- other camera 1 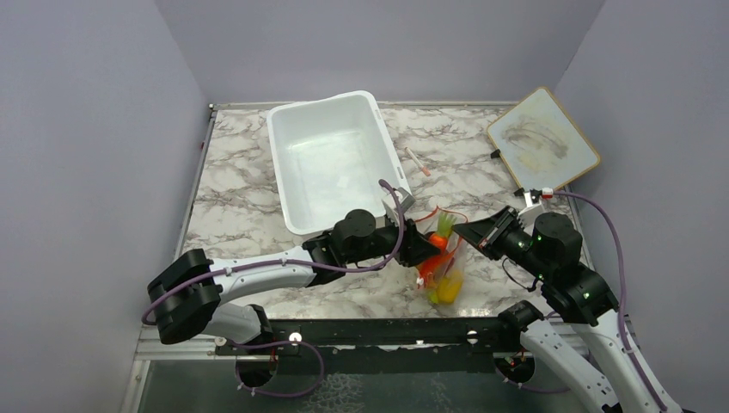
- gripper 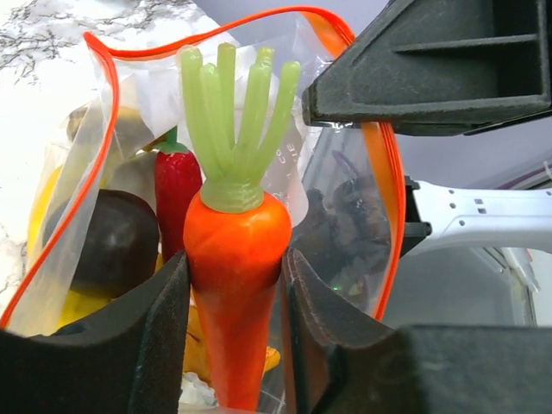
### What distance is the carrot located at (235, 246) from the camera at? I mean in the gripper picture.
4.8 inches

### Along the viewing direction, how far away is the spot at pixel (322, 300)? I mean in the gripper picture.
3.7 inches

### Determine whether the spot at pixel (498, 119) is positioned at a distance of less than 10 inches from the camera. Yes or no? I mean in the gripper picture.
yes

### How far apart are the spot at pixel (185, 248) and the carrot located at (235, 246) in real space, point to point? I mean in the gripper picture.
0.9 inches

